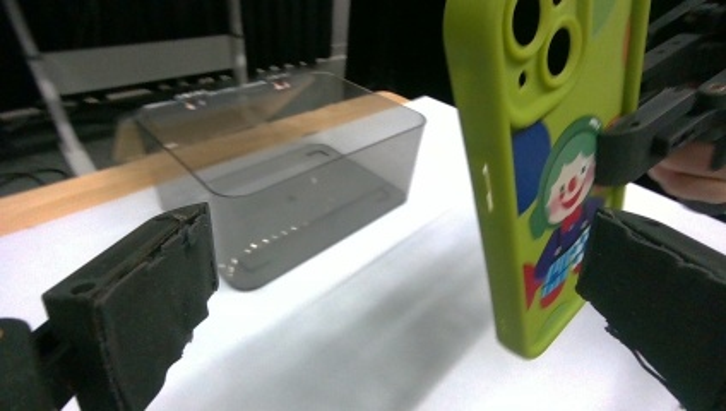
Does the surface at (x=214, y=96) appear closer to the camera than the surface at (x=452, y=122) in this picture? Yes or no?
Answer:
yes
Does the surface at (x=427, y=274) appear closer to the camera than the surface at (x=107, y=98) in this picture? Yes or no?
Answer:
yes
Does the surface at (x=45, y=249) appear closer to the camera than the surface at (x=394, y=391) in this picture? Yes or no?
Answer:
no
I want to know how far the surface at (x=113, y=204) is from the camera. (Unit: inches)
Answer:
14.5 inches
What distance is there between the surface at (x=427, y=274) and the surface at (x=45, y=249), in inches?
Answer:
13.1 inches
Report the point-to-point distance between the surface at (x=394, y=391) and the surface at (x=113, y=204). (Unit: inches)
Answer:
12.7 inches
